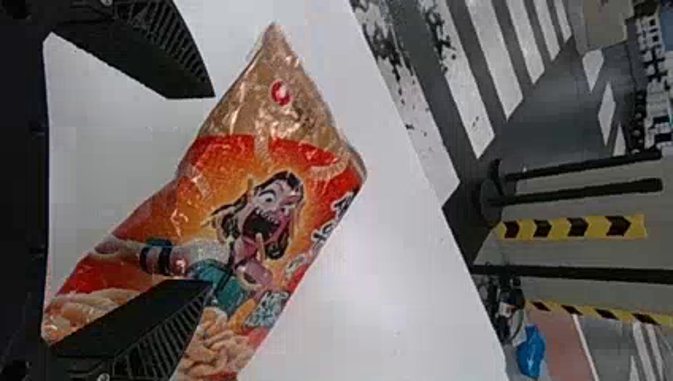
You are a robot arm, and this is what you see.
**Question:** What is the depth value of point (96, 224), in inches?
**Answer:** roughly 9.7 in

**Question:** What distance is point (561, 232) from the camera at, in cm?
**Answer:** roughly 208.5 cm

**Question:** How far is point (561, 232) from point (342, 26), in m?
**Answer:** roughly 2.185 m

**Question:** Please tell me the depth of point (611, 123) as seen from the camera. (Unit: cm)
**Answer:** roughly 633.4 cm

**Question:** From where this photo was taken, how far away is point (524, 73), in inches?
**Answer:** roughly 129.3 in

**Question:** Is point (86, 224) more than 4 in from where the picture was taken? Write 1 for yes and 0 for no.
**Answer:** 1

